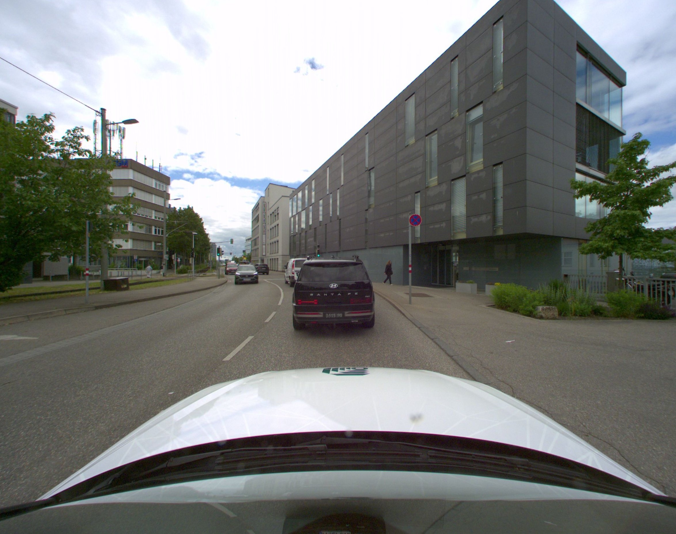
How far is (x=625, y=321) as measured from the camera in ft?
23.8

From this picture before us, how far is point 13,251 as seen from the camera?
980 centimetres

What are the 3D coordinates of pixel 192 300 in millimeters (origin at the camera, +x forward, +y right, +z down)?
(13080, -6727, 1523)

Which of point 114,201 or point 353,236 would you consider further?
point 353,236

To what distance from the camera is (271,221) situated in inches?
2506

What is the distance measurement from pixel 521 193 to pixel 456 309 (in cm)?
649

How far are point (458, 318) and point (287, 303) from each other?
622 centimetres

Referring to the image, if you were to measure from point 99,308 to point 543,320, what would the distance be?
1410 centimetres

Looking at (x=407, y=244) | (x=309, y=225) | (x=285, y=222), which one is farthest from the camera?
(x=285, y=222)

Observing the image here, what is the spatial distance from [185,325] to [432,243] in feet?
55.0

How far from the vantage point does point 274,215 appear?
6121 centimetres

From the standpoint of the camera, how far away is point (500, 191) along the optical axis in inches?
488

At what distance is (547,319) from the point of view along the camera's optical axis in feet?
24.1

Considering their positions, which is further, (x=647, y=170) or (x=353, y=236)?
(x=353, y=236)

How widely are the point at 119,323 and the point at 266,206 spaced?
6582 cm

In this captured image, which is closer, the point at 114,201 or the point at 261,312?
the point at 261,312

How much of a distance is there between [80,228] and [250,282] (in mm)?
14564

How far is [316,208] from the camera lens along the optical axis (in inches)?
1382

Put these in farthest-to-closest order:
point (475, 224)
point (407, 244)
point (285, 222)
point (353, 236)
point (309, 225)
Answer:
point (285, 222)
point (309, 225)
point (353, 236)
point (407, 244)
point (475, 224)

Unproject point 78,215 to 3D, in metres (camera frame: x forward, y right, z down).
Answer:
(11.27, -10.37, -2.05)

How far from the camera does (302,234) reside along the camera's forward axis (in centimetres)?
4107

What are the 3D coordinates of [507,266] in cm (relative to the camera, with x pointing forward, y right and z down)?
(1531, 937, -5)

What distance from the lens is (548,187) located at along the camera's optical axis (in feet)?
39.4
